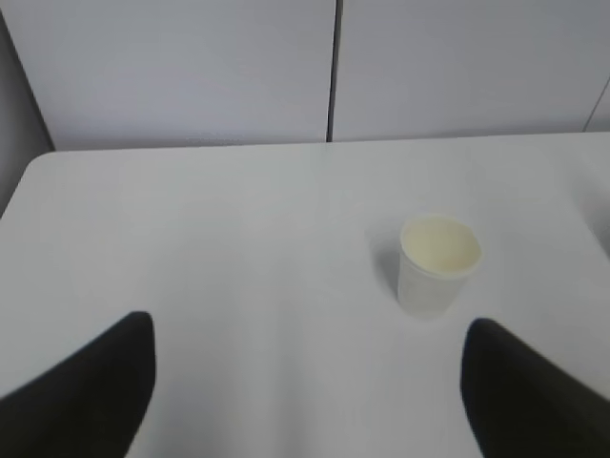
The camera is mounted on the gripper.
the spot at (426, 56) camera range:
23.9 inches
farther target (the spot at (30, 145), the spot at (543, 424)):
The spot at (30, 145)
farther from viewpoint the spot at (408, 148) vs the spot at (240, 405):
The spot at (408, 148)
